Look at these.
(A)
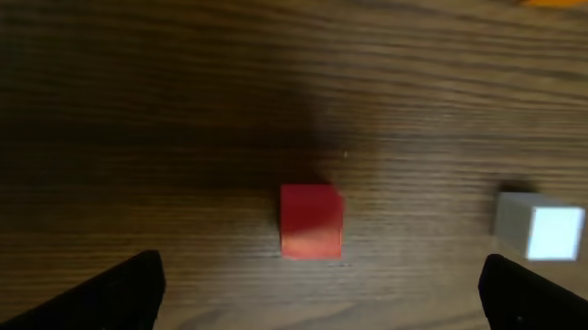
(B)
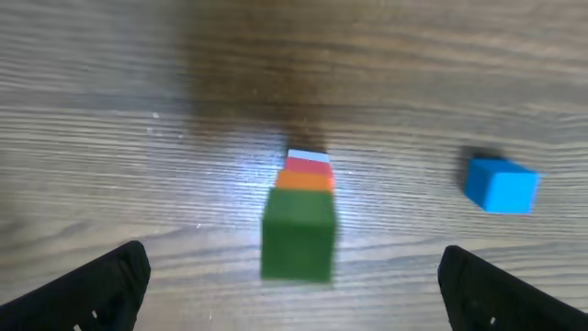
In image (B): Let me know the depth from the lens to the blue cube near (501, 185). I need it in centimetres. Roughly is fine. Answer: It's about 17 cm away.
